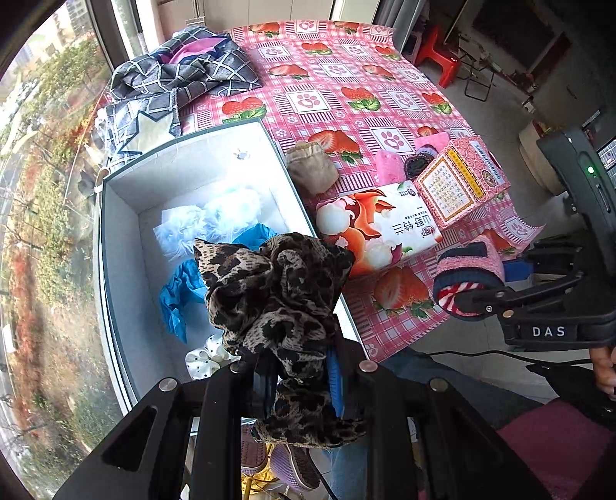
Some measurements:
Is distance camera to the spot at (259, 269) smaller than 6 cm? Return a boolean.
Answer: False
